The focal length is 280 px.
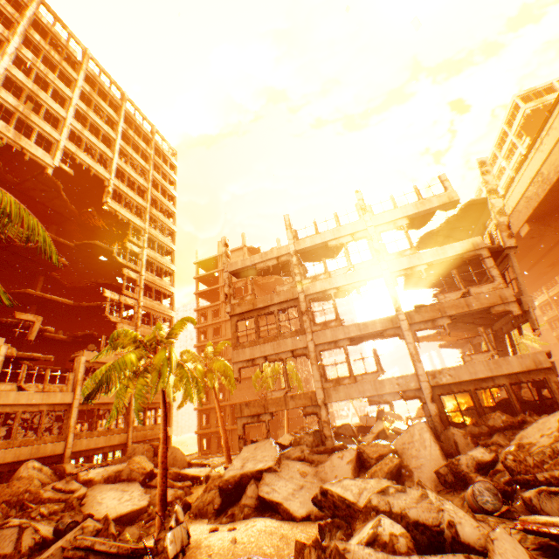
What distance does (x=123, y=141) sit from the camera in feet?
114

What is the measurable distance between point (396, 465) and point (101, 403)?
2149 centimetres

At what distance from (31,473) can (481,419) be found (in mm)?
22230

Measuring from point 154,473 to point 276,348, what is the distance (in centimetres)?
1045

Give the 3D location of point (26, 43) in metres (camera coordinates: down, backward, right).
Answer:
(-20.38, -24.11, -21.81)

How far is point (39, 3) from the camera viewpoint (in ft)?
86.8

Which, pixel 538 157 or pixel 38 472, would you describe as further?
pixel 538 157

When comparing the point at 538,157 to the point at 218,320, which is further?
the point at 218,320

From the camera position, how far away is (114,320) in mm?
24641

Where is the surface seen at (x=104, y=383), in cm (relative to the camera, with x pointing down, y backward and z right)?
(382, -1024, -642)

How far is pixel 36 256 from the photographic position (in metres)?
24.0

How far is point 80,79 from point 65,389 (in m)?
30.0

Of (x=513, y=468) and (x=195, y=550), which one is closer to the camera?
(x=513, y=468)

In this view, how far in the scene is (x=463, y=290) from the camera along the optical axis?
14.1 meters

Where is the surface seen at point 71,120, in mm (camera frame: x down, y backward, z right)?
(-14694, -25906, -19308)

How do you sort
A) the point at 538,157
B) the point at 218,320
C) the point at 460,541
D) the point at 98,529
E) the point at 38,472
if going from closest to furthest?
the point at 460,541, the point at 98,529, the point at 38,472, the point at 538,157, the point at 218,320

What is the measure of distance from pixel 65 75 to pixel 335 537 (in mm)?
40583

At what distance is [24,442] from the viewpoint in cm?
1650

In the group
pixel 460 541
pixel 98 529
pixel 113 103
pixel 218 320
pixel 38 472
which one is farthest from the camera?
pixel 218 320

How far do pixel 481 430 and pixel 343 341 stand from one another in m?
6.69

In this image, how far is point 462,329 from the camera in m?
18.8

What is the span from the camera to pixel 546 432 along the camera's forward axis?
8.21 m

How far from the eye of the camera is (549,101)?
135ft
